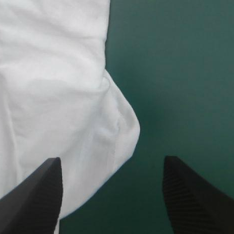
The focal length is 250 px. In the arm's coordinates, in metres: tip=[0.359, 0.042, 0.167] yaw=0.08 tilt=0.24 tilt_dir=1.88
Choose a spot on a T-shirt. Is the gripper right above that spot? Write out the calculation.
T-shirt: at (22, 76)
Spot straight below the gripper: (113, 136)
Error right in the image: about -0.070 m
Error up in the image: about 0.047 m
Image right, in the arm's axes = (cos(yaw), sin(yaw)) = (cos(0.08), sin(0.08)) = (0.997, 0.080)
Image up, in the arm's axes = (-sin(yaw), cos(yaw)) = (-0.080, 0.997)
Move = error right * image right + error up * image up = -0.070 * (0.997, 0.080) + 0.047 * (-0.080, 0.997) = (-0.074, 0.041) m
Goal = tip + move = (0.359, 0.042) + (-0.074, 0.041) = (0.285, 0.083) m
Distance to move = sqrt((-0.074)^2 + 0.041^2) = 0.085 m
Lined up (within 0.02 m)? 0.085 >= 0.02, so no
